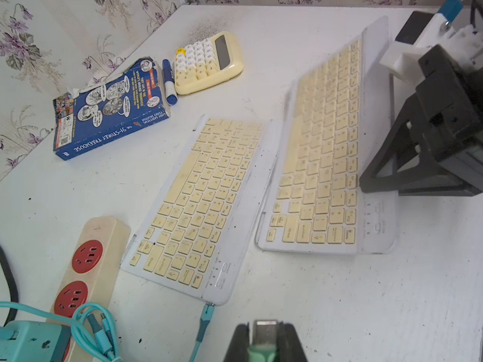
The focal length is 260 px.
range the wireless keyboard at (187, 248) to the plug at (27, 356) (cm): 15
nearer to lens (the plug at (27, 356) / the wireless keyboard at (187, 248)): plug
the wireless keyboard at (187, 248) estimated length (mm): 237
